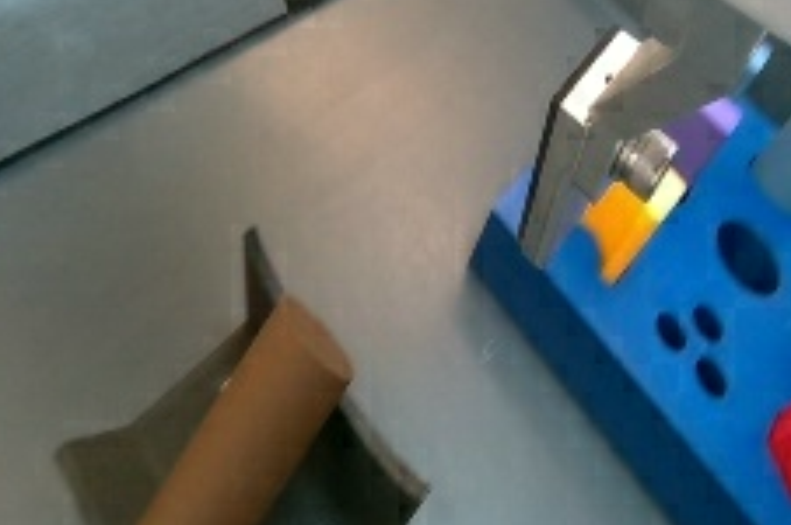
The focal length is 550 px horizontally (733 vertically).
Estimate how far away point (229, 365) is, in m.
0.295
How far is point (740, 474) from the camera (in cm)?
27.6
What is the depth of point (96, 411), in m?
0.278
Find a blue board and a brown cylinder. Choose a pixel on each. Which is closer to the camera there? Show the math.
Blue board: at (687, 365), depth ~ 29.9 cm
Brown cylinder: at (274, 404), depth ~ 21.3 cm
Comparison: 21.3 < 29.9
Closer to the camera: brown cylinder
